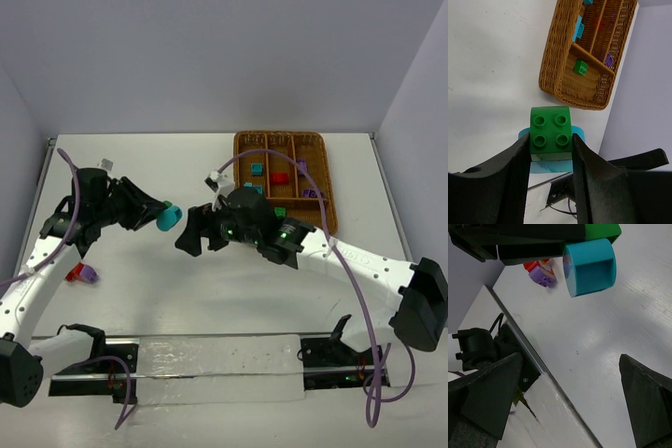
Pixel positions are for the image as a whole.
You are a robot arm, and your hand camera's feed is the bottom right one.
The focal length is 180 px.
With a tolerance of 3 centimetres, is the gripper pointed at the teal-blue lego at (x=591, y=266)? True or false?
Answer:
False.
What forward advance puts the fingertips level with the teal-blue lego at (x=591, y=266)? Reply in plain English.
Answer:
The teal-blue lego at (x=591, y=266) lies ahead of the gripper tips, along the gripper axis, by 1.7 inches.
